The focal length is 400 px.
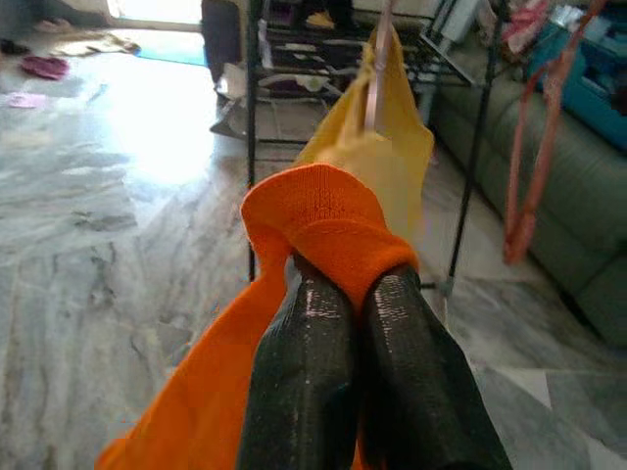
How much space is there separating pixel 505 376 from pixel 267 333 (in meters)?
1.089

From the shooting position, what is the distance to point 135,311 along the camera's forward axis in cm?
98.0

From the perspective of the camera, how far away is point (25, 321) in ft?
3.046

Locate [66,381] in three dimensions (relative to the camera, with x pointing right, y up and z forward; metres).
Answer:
(-0.533, -0.312, 0.844)

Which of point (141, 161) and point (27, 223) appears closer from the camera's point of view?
point (27, 223)

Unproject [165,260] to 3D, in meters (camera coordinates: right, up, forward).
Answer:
(-0.422, -0.073, 1.106)

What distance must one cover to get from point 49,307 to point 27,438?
305mm

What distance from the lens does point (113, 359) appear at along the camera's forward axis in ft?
2.917

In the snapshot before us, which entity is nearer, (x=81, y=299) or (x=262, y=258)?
(x=262, y=258)

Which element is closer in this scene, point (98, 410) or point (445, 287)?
point (98, 410)

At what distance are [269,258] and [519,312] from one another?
122.2cm

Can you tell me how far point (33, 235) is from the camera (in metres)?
1.117

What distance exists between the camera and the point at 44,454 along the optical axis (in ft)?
2.449

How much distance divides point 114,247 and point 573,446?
1.244 metres

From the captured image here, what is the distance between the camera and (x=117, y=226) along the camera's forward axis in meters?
1.181

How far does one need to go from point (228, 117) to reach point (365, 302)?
1.576m

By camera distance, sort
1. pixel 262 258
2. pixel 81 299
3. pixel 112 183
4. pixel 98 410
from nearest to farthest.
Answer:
pixel 262 258, pixel 98 410, pixel 81 299, pixel 112 183

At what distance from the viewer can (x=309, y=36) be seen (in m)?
1.133

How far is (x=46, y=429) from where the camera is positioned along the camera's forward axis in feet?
2.547

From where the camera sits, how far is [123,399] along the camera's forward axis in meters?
0.833

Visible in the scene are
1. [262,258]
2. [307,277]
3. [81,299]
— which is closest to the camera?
[307,277]

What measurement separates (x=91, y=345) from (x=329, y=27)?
41.25 inches

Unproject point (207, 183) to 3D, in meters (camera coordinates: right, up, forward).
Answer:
(-0.379, 0.176, 1.375)
